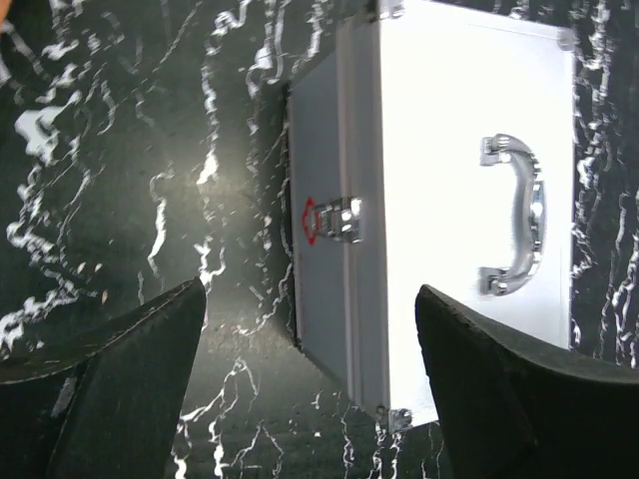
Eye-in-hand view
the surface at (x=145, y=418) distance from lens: 0.098 m
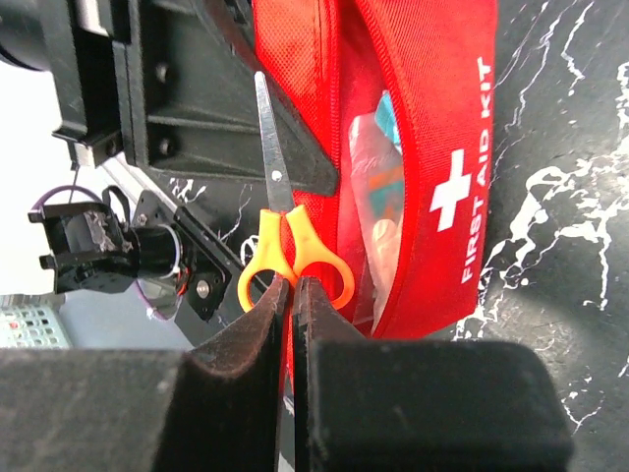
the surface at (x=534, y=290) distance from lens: 0.248 m
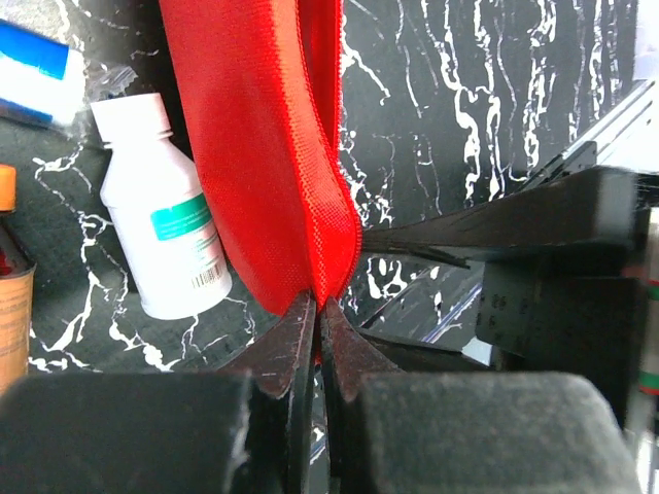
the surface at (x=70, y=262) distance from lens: 0.194 m
